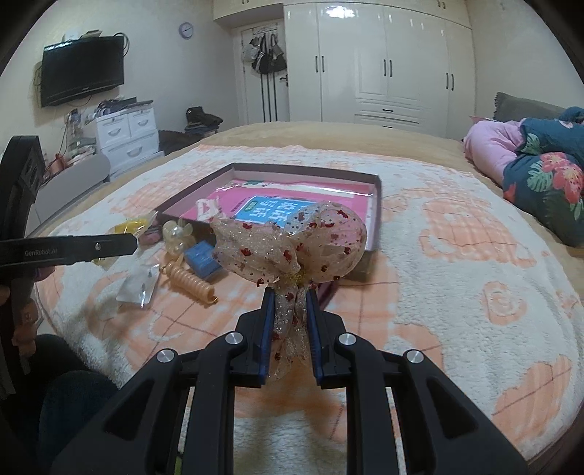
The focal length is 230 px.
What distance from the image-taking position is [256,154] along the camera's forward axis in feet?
2.115

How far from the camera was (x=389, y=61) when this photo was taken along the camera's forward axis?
1757mm

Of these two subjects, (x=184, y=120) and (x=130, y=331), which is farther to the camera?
(x=184, y=120)

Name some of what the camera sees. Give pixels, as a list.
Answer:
- clear packet [138, 285]
- clear flower clip [177, 232]
- orange spiral hair tie [192, 283]

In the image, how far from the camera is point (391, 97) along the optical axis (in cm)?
202.0

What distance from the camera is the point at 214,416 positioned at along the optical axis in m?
0.041

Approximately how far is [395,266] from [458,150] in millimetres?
1264

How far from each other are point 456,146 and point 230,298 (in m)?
1.633

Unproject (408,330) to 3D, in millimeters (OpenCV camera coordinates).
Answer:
(98, 74, 156)

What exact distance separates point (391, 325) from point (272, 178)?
35.7 cm

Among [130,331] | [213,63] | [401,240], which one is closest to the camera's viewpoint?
[130,331]

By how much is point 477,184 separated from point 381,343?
610 mm

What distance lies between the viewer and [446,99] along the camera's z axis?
1771 millimetres

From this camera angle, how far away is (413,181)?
0.424 metres

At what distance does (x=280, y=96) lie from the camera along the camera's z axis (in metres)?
2.797

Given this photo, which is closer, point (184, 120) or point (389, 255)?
point (389, 255)

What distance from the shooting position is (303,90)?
227.4cm

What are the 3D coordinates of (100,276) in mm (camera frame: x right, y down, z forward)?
(-251, 48, 216)
